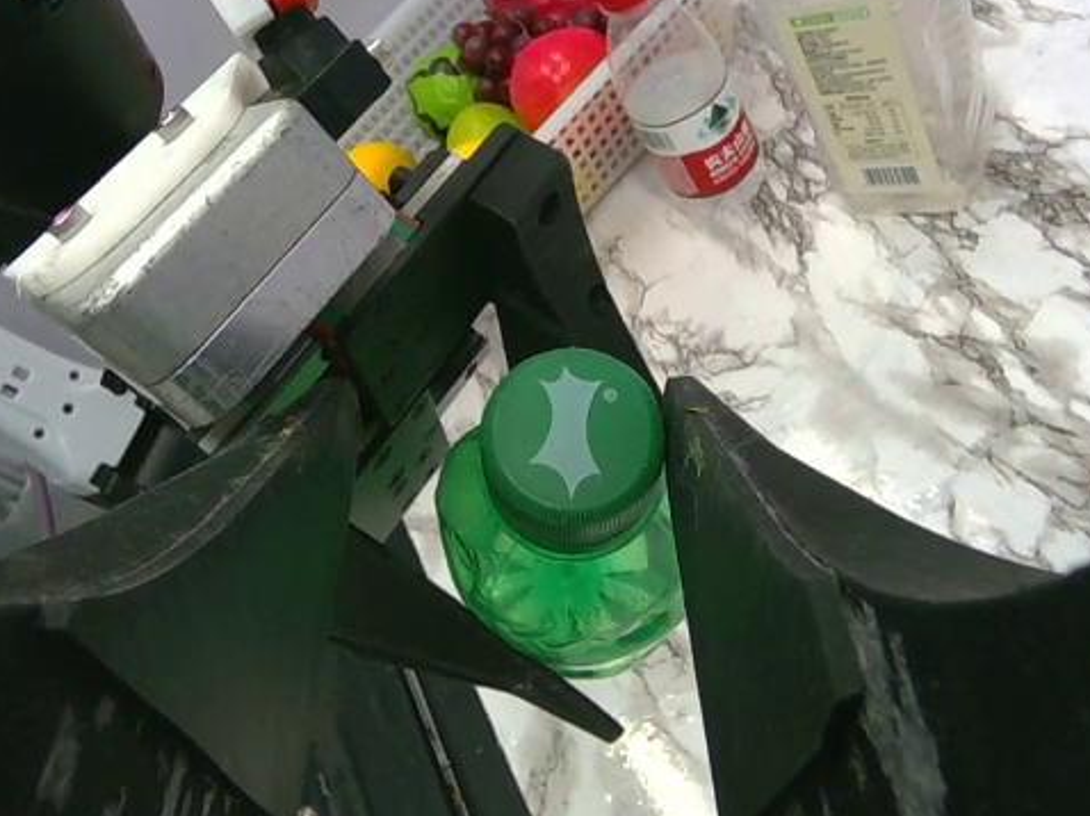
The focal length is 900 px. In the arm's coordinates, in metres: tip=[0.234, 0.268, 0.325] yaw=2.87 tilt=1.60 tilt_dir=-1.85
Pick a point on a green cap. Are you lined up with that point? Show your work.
Green cap: pixel (571, 434)
Spot straight below the gripper: (894, 784)
Offset right in the image ~ 0.012 m (measured in the arm's xy plane; from this camera angle, the point appears left of the landing spot)
Offset up in the image ~ -0.010 m (measured in the arm's xy plane; from this camera angle, the point appears above the landing spot)
Image right, in the arm's axes = (cos(yaw), sin(yaw)) = (cos(2.87), sin(2.87)) = (-0.963, 0.268)
Image up, in the arm's axes = (-sin(yaw), cos(yaw)) = (-0.268, -0.963)
Move = offset right * image right + offset up * image up = 0.012 * (-0.963, 0.268) + (-0.010) * (-0.268, -0.963) = (-0.009, 0.013) m
Target = tip + move = (0.234, 0.268) + (-0.009, 0.013) = (0.225, 0.281) m
Distance to move = sqrt((-0.009)**2 + 0.013**2) = 0.016 m
Lined up (within 0.02 m)? 0.016 < 0.02, so yes
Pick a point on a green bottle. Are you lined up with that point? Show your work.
Green bottle: pixel (550, 498)
Spot straight below the gripper: (894, 784)
Offset right in the image ~ 0.008 m (measured in the arm's xy plane; from this camera angle, the point appears left of the landing spot)
Offset up in the image ~ -0.020 m (measured in the arm's xy plane; from this camera angle, the point appears above the landing spot)
Image right, in the arm's axes = (cos(yaw), sin(yaw)) = (cos(2.87), sin(2.87)) = (-0.963, 0.268)
Image up, in the arm's axes = (-sin(yaw), cos(yaw)) = (-0.268, -0.963)
Move = offset right * image right + offset up * image up = 0.008 * (-0.963, 0.268) + (-0.020) * (-0.268, -0.963) = (-0.002, 0.021) m
Target = tip + move = (0.234, 0.268) + (-0.002, 0.021) = (0.232, 0.289) m
Distance to move = sqrt((-0.002)**2 + 0.021**2) = 0.021 m
Lined up (within 0.02 m)? 0.021 >= 0.02, so no
